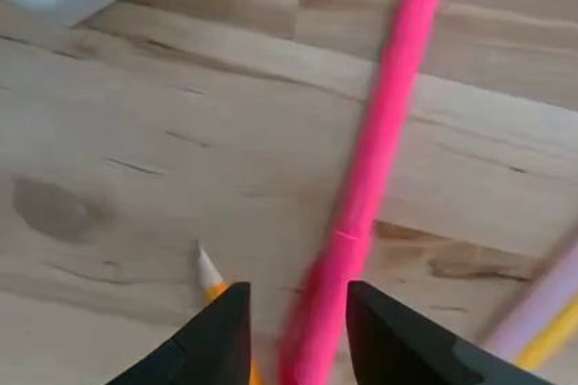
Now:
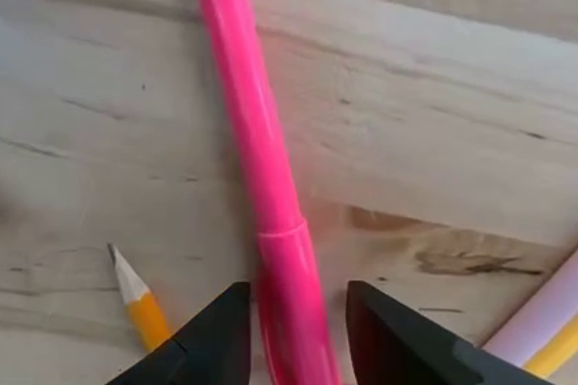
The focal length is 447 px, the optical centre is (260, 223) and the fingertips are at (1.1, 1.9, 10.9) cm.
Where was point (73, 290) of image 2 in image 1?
[154, 281]
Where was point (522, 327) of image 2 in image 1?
[513, 326]
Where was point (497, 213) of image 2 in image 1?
[492, 229]
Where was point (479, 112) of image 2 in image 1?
[475, 150]
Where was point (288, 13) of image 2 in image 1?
[339, 77]
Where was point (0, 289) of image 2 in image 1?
[94, 278]
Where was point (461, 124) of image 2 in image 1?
[461, 159]
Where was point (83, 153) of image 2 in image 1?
[175, 172]
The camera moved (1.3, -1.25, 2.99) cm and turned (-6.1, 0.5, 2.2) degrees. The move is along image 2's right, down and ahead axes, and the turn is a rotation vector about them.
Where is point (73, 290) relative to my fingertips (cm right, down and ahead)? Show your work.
Same point in image 1: (154, 281)
Lens distortion: small
With the camera's turn undone = (154, 281) rotated by (6.1, -0.5, -2.2) degrees = (152, 237)
Parallax in x = 152 - 73 = 79 px
Pixels from centre = 152 - 260 = -108 px
Depth = (focal length * move right - pixels from centre * move ahead) / parallax = (447 * 1.3 - (-108) * 2.99) / 79 = (581.1 - (-322.92)) / 79 = 904.02 / 79 = 11.4 cm
Right of the camera = (x - centre x) * depth / focal length = (73 - 260) * 11.4 / 447 = -4.8 cm
Down from the camera = (y - centre y) * depth / focal length = (290 - 223) * 11.4 / 447 = 1.7 cm
Offset = (right, down, depth) - fingertips = (-4.8, 1.7, 11.4) - (1.1, 1.9, 10.9) = (-5.9, -0.2, 0.5) cm
Would closing now pinch that exact spot? no
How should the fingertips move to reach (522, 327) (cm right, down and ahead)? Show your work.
Same point in image 1: (513, 326)
Lens distortion: small
With the camera's turn undone = (513, 326) rotated by (6.1, -0.5, -2.2) degrees = (506, 267)
Parallax in y = 267 - 327 = -60 px
Pixels from centre = 267 - 223 = 44 px
Depth = (focal length * move down - pixels from centre * move ahead) / parallax = (447 * (-1.25) - 44 * 2.99) / (-60) = (-558.75 - 131.56) / (-60) = -690.31 / (-60) = 11.5 cm
Right of the camera = (x - centre x) * depth / focal length = (522 - 260) * 11.5 / 447 = 6.7 cm
Down from the camera = (y - centre y) * depth / focal length = (327 - 223) * 11.5 / 447 = 2.7 cm
Offset = (right, down, depth) - fingertips = (6.7, 2.7, 11.5) - (1.1, 1.9, 10.9) = (5.6, 0.8, 0.6) cm
Would closing now pinch that exact spot? no
